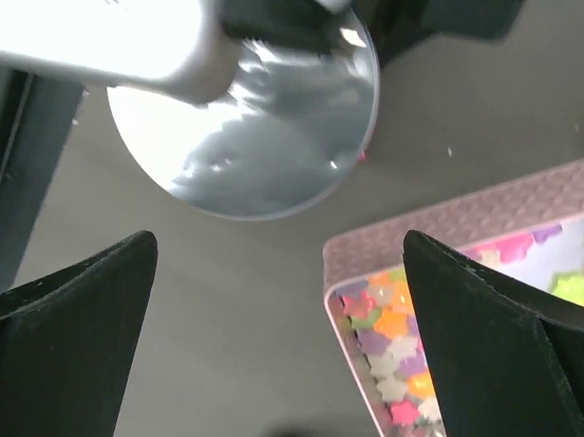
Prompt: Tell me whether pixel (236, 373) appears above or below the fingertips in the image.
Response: below

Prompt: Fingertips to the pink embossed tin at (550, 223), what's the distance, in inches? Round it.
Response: 5

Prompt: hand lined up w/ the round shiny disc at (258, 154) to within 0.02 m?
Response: no

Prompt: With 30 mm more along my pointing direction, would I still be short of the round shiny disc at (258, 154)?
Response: no

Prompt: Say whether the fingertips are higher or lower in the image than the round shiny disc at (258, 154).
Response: lower

